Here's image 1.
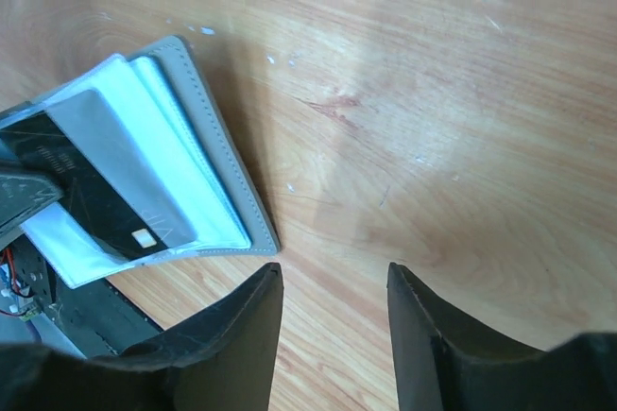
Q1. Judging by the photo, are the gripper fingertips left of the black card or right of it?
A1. right

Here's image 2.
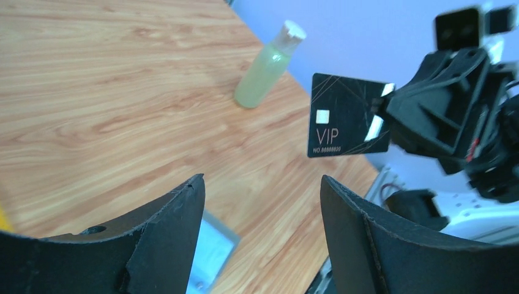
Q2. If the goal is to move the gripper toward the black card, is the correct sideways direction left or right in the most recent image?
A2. right

